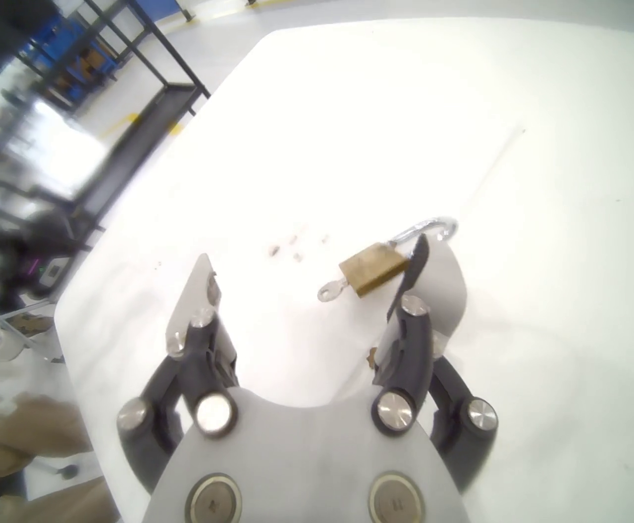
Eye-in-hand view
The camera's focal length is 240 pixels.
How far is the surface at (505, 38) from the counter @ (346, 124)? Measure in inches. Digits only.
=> 7
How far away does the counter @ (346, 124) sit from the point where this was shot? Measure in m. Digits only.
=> 0.25
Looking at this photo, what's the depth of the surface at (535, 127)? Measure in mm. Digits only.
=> 170
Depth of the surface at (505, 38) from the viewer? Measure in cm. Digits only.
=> 20
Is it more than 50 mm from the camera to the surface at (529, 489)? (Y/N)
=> Y
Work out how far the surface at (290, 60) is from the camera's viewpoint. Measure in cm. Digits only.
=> 34
